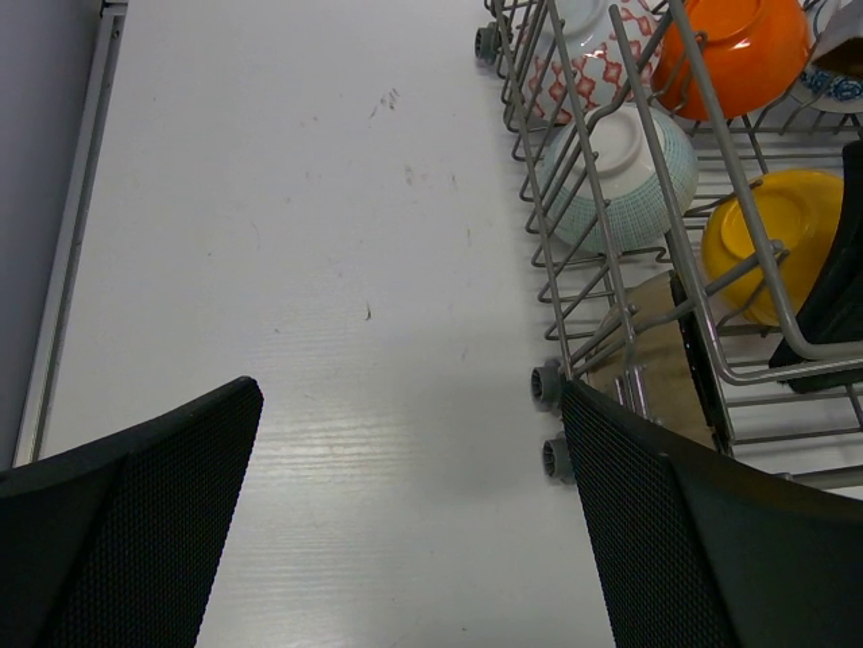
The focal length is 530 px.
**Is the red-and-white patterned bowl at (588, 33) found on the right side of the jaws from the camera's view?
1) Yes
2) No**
1

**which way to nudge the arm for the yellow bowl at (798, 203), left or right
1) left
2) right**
2

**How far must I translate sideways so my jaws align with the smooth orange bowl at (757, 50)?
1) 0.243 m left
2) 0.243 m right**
2

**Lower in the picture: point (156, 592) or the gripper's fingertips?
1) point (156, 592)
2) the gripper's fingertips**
1

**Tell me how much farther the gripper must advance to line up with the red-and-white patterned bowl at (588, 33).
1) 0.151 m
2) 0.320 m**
2

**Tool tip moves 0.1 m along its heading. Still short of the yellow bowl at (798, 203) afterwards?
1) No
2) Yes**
2

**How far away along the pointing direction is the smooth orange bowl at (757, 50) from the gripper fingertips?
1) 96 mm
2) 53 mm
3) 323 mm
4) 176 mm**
3

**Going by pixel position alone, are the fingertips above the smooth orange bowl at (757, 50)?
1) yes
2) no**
2

